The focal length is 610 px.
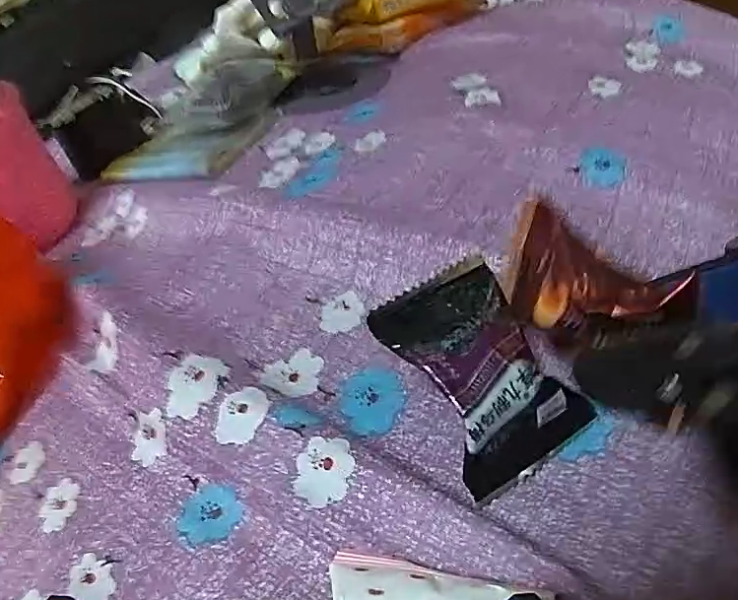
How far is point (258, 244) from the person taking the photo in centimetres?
26.5

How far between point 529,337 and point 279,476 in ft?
0.28

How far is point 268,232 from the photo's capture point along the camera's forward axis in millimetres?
263

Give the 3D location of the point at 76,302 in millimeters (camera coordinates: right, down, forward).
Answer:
(-137, -3, 265)

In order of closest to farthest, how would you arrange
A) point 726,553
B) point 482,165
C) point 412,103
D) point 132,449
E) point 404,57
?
point 726,553
point 132,449
point 482,165
point 412,103
point 404,57

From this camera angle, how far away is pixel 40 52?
1.16 m

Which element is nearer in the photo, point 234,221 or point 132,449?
point 132,449

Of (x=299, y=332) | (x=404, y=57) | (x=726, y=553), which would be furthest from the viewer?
(x=404, y=57)

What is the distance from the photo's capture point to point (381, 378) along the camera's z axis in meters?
0.20

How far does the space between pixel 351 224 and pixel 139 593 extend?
0.520 ft

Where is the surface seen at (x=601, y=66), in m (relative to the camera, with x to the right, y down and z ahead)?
(0.140, -0.145, 0.330)

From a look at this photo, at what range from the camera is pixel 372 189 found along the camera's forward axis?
279mm

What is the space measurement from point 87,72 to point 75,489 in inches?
50.17

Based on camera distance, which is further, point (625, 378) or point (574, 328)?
point (574, 328)

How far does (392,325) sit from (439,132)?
17.6cm

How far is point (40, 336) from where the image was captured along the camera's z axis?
0.806 feet

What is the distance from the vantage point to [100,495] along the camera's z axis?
0.19 m

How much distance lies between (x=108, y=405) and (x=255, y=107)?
0.802 feet

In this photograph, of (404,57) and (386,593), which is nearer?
(386,593)

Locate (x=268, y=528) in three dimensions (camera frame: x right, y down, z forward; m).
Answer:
(-0.028, 0.064, 0.161)

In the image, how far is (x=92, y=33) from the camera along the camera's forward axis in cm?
121.0

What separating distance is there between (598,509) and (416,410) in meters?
0.06

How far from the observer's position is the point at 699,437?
0.504 feet
